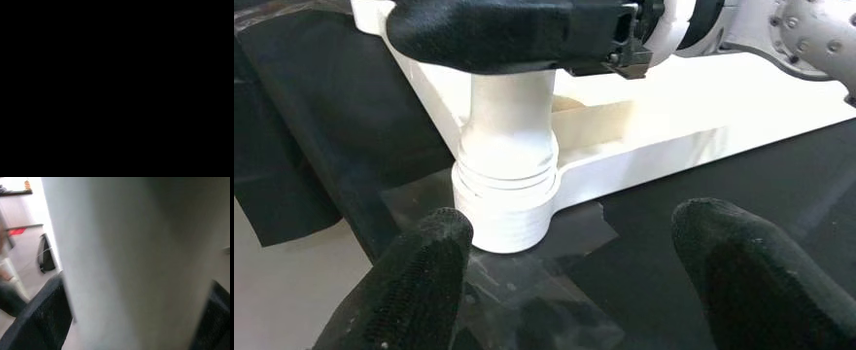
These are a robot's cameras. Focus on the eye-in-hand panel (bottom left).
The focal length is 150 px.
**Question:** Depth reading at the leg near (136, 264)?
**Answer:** 4.7 centimetres

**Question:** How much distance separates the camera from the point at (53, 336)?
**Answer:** 6.4 centimetres

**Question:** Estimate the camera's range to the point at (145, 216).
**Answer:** 4.2 centimetres

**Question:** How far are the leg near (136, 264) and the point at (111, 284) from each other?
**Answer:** 1.2 centimetres

